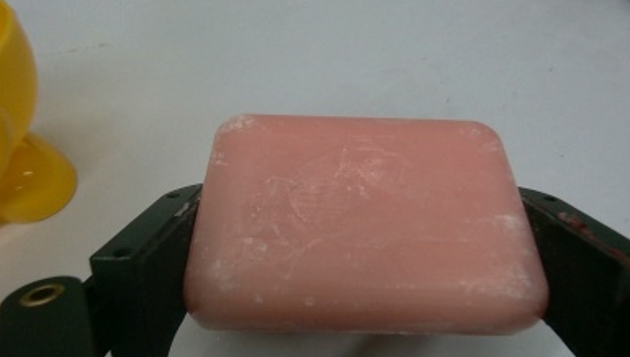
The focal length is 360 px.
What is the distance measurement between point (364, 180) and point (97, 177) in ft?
0.372

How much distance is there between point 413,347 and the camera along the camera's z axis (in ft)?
0.354

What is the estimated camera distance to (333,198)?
0.255 feet

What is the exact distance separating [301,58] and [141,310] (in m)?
0.136

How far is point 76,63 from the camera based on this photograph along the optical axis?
0.560 feet

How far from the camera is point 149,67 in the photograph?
0.552ft

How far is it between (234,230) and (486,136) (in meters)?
0.064

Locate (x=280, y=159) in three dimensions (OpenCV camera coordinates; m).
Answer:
(-0.008, -0.004, 0.083)

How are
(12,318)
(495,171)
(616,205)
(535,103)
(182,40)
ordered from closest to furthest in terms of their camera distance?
(12,318)
(495,171)
(616,205)
(535,103)
(182,40)

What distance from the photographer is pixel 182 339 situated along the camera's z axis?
111 millimetres

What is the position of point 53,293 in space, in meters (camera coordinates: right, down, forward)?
(-0.046, 0.020, 0.062)

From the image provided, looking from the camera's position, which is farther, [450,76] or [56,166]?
[450,76]

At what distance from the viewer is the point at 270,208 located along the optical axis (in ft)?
0.251

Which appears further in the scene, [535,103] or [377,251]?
[535,103]

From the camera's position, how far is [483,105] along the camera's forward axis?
154 millimetres

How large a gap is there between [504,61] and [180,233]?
0.164 metres

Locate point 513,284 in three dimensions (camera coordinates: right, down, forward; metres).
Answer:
(0.039, 0.021, 0.069)

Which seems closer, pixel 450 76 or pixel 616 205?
pixel 616 205

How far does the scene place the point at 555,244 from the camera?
0.238ft

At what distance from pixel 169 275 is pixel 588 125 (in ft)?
0.555

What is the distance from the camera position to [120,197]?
0.135m

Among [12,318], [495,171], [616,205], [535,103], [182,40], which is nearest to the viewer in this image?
[12,318]

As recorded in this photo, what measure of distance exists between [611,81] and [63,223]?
0.779 ft
